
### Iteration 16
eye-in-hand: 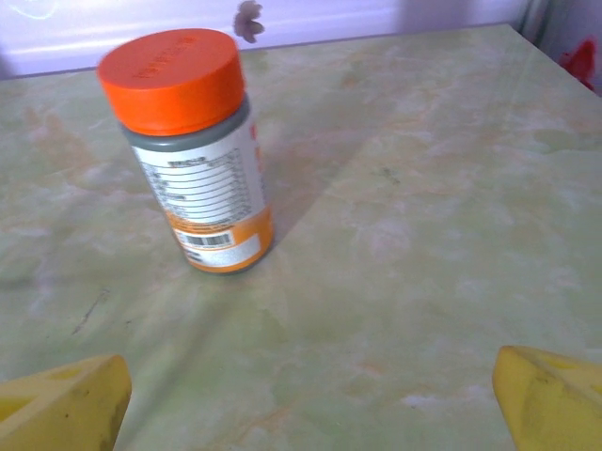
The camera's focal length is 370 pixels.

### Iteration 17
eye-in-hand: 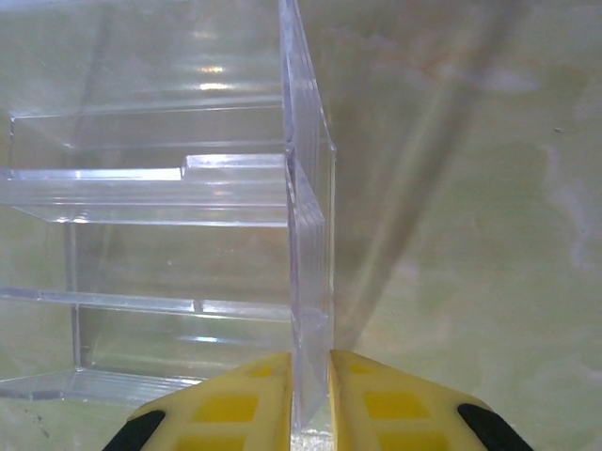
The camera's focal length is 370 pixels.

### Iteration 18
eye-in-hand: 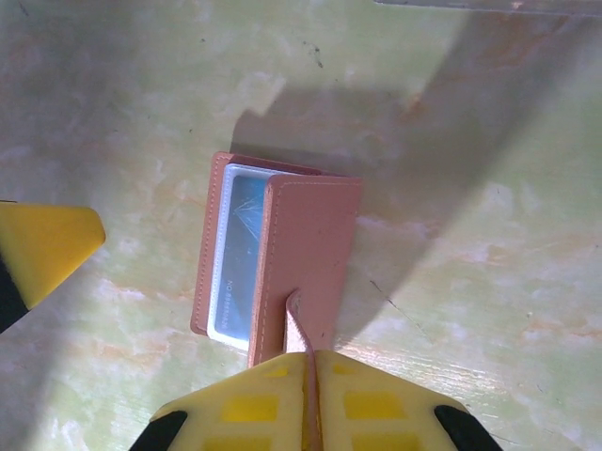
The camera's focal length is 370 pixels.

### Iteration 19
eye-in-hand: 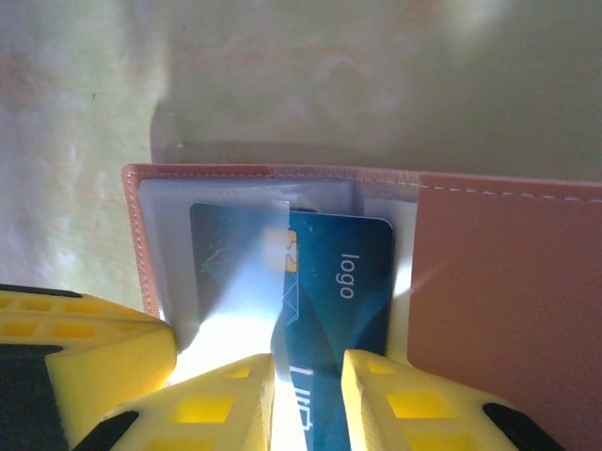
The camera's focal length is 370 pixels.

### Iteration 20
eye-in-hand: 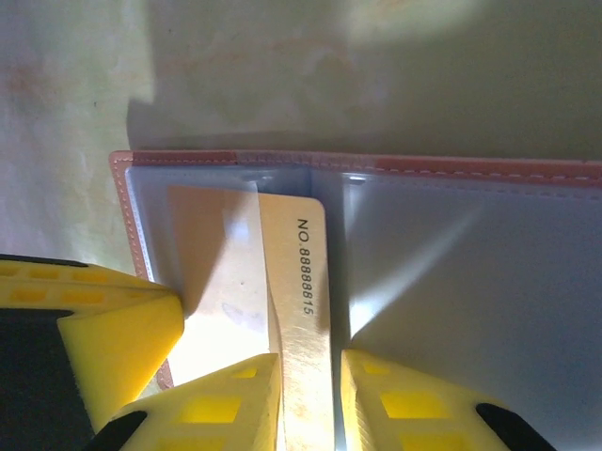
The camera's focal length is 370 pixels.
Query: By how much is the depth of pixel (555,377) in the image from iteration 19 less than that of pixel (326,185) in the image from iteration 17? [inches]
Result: 2.3 inches
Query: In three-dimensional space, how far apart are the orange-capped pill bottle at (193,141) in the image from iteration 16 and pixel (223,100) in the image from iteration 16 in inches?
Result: 0.7 inches
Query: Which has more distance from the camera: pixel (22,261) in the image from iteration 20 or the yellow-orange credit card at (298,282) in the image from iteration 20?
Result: pixel (22,261) in the image from iteration 20
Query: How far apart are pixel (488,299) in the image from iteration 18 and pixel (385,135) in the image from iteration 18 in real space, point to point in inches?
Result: 3.6 inches
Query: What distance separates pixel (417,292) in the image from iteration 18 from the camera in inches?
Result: 7.1 inches
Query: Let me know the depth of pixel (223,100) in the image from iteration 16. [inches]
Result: 5.1 inches
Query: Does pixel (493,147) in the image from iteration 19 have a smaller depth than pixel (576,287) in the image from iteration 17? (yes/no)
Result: yes
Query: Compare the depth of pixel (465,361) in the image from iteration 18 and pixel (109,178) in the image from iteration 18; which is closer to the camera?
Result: pixel (465,361) in the image from iteration 18
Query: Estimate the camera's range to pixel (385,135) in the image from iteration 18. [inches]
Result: 6.9 inches
